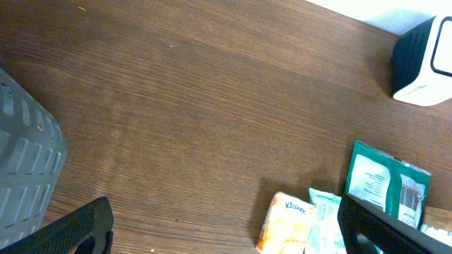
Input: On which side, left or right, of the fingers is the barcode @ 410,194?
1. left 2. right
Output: 2
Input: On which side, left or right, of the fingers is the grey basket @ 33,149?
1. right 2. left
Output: 2
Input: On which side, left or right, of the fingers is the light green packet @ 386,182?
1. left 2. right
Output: 2
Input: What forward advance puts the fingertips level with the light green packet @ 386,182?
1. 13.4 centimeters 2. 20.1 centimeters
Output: 2
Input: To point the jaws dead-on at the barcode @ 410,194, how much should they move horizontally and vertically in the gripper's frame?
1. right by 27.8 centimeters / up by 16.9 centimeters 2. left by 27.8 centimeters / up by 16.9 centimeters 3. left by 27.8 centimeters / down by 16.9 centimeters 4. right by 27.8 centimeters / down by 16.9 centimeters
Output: 4
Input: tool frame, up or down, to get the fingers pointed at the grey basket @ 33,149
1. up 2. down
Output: 2
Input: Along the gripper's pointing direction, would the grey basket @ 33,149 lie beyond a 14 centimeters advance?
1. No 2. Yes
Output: 1
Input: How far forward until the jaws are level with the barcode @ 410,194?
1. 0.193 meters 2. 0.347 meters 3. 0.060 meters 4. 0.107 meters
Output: 1
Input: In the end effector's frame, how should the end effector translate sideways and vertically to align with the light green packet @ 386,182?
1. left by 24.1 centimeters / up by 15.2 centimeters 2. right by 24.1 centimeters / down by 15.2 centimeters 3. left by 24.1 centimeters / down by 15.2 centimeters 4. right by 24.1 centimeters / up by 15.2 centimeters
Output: 2
